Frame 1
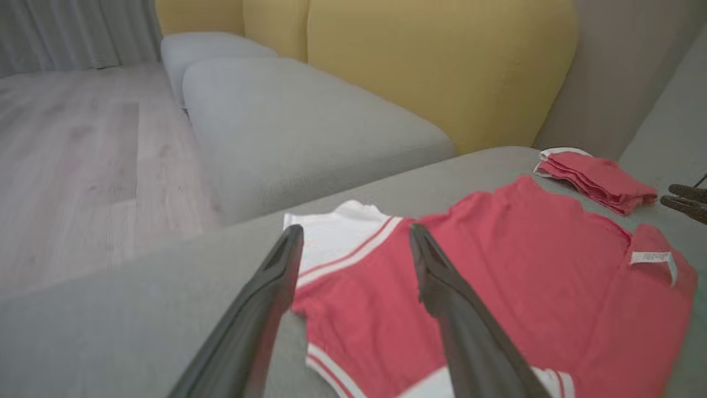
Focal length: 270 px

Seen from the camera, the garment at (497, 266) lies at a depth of 28.0 centimetres.
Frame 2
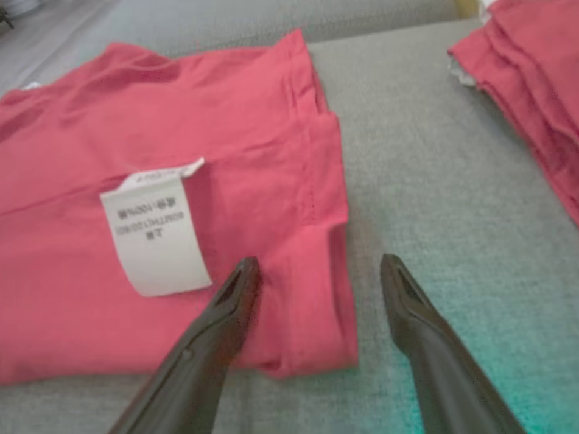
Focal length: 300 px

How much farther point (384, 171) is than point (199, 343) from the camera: 5.6 centimetres.
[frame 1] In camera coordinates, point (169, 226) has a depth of 82.9 centimetres.
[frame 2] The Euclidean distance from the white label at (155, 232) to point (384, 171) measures 9.2 centimetres.
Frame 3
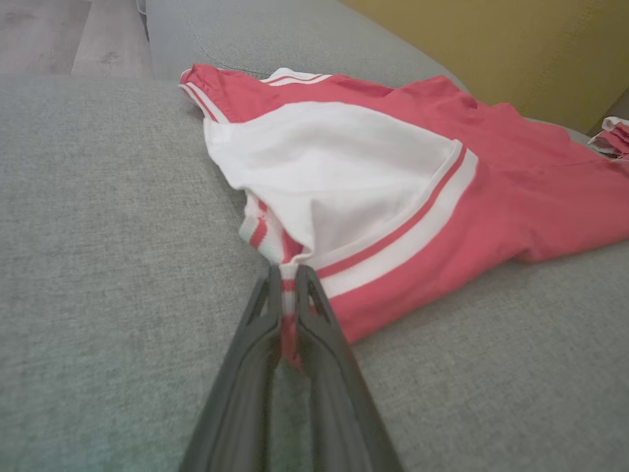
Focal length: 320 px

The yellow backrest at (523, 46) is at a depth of 62.6 centimetres.
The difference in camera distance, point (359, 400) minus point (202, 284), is -4.6 centimetres.
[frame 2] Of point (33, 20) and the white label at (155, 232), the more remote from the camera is point (33, 20).
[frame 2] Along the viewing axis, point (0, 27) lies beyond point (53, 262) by 229.0 centimetres.
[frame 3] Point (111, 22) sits 139.7 centimetres from the camera.
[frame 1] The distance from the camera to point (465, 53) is 67.0 centimetres.
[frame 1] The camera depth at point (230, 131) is 61.9 centimetres.
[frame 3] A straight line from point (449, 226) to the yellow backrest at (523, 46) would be 67.5 centimetres long.
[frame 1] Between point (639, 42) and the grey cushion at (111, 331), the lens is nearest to the grey cushion at (111, 331).
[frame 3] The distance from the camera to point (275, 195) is 12.4 centimetres.
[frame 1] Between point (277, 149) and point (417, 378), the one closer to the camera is point (417, 378).
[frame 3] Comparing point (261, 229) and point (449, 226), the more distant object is point (449, 226).
